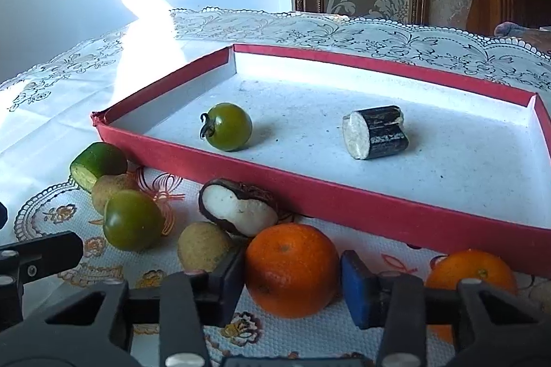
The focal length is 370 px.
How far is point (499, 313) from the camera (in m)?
0.071
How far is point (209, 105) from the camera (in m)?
0.333
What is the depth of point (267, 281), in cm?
12.7
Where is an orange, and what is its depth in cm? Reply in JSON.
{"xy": [291, 270], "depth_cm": 12.7}
